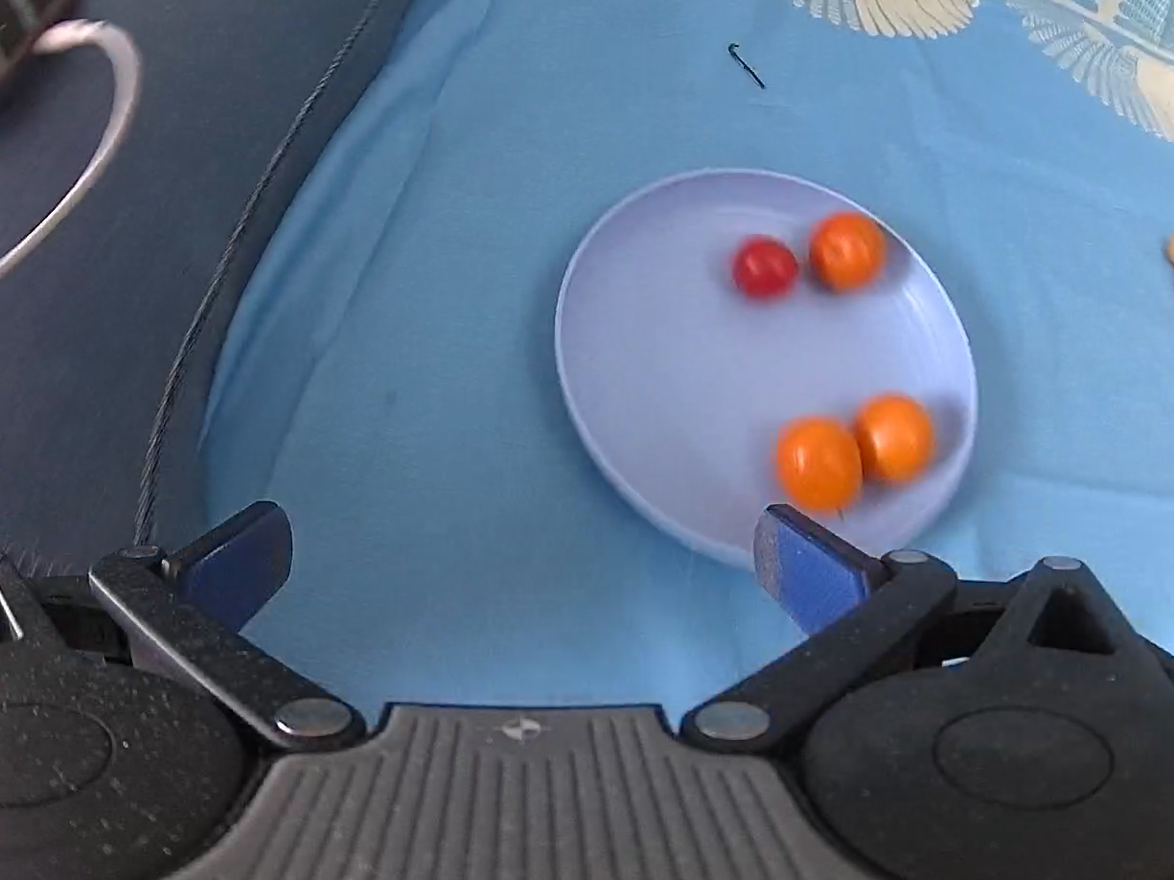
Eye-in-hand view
[request] Please report the distance between the lens and the small dark scrap.
Options: 833 millimetres | 201 millimetres | 99 millimetres | 409 millimetres
[reply] 409 millimetres
[request] How wide do my fingers need to spread to hold the red tomato?
Options: 49 millimetres | 31 millimetres | 77 millimetres | 121 millimetres
[reply] 31 millimetres
[request] Depth to the pale blue plate, please.
Options: 179 millimetres | 301 millimetres
[reply] 301 millimetres
